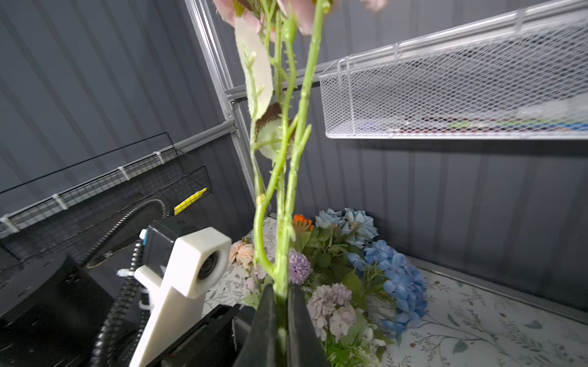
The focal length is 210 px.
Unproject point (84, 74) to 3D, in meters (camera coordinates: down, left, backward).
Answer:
(-0.219, 0.442, -0.458)

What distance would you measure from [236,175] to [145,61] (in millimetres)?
416

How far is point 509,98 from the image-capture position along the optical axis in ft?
0.853

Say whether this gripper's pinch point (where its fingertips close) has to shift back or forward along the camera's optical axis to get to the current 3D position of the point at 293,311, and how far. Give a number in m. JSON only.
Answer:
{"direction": "back", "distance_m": 0.020}

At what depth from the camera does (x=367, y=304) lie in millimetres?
465

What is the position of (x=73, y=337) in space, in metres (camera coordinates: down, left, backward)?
(0.101, 0.143, -0.139)

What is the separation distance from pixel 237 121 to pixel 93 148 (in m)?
0.402

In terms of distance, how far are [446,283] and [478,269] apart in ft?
0.264

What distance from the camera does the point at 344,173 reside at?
574 millimetres

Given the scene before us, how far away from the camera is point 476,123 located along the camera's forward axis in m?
0.267

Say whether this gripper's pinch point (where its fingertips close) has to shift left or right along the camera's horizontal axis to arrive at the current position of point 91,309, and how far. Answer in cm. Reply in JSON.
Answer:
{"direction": "left", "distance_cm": 14.2}

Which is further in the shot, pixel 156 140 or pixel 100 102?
pixel 156 140

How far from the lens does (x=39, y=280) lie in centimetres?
13.5

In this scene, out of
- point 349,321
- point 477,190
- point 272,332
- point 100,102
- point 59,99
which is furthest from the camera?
point 100,102

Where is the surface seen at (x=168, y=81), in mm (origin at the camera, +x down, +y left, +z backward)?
(-259, 324, -586)

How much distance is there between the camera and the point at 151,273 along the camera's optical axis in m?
0.127

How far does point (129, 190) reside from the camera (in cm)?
53.5

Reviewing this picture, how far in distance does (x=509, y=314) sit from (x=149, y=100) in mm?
912

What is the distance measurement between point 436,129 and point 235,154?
63.4 cm

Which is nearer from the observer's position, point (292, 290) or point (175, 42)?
point (292, 290)

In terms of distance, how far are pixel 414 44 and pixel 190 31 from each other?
602 millimetres

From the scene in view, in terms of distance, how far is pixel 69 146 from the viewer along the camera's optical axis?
0.452m

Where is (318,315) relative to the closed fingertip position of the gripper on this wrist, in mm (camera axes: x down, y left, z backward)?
(165, -60, -253)

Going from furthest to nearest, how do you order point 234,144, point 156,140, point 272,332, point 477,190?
point 234,144, point 156,140, point 477,190, point 272,332

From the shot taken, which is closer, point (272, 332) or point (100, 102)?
point (272, 332)

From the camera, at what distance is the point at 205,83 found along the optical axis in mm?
667

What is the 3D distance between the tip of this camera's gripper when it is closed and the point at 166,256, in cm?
7.2
